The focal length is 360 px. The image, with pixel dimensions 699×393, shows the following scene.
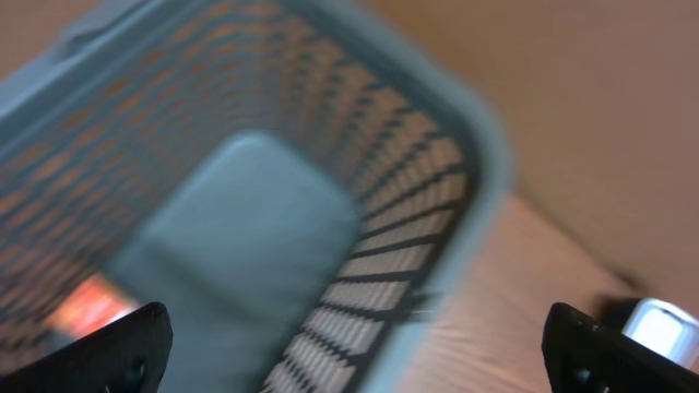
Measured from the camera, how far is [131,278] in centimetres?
41.1

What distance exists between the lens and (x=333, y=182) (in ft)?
1.625

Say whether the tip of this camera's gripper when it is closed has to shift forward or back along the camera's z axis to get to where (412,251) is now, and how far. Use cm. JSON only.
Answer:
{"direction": "forward", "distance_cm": 21.4}

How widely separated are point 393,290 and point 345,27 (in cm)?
21.1

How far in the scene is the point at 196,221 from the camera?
448 millimetres

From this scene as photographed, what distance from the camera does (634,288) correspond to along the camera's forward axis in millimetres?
609

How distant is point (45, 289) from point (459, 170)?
16.03 inches

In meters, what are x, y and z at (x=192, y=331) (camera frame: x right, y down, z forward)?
(-0.185, 0.157, 0.413)

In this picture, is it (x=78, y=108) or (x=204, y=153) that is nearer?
(x=78, y=108)

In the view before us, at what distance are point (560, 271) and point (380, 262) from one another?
395mm

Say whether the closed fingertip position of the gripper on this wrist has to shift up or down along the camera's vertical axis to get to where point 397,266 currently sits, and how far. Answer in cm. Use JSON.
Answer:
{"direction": "down", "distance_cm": 2.8}

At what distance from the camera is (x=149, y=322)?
0.079 meters

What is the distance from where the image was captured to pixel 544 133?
1.646 feet

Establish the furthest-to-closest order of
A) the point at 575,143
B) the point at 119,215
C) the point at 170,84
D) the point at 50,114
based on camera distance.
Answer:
the point at 575,143 > the point at 119,215 > the point at 170,84 > the point at 50,114

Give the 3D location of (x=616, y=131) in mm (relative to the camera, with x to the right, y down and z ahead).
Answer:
(327, -81, 433)

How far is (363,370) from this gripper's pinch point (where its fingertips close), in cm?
15.9

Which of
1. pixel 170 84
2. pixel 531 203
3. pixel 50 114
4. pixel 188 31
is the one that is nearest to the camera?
pixel 50 114

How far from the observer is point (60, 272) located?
345mm

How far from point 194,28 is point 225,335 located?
331 millimetres

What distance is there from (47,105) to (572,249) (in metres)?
0.704

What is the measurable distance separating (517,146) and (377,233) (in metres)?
0.279

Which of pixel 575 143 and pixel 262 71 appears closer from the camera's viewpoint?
pixel 262 71

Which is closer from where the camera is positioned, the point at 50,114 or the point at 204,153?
the point at 50,114

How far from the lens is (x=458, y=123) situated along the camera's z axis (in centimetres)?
28.4

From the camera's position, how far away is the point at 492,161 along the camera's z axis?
27.0cm

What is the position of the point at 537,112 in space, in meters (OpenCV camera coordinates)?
(0.256, -0.116, 0.483)

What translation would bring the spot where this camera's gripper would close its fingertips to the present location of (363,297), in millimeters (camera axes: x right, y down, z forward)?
(12, 60, 237)
